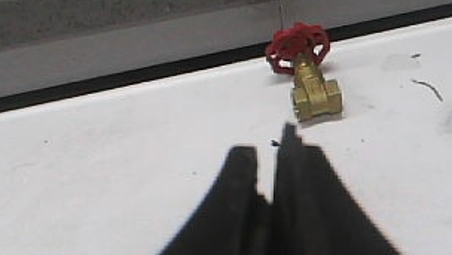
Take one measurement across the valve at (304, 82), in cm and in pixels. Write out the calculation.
Real size: about 7.2 cm
Opposite edges: (292, 26), (312, 117)
Size in the image = sqrt((312 - 292)^2 + (117 - 26)^2) = 93 px
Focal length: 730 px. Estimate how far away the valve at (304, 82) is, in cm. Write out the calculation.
Distance = focal length * real size / size in the image = 730 * 7.2 / 93 = 56.5 cm
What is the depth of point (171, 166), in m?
0.507
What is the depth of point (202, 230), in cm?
9.4
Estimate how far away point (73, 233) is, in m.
0.462
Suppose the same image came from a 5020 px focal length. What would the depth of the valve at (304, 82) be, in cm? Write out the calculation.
Distance = focal length * real size / size in the image = 5020 * 7.2 / 93 = 388.6 cm
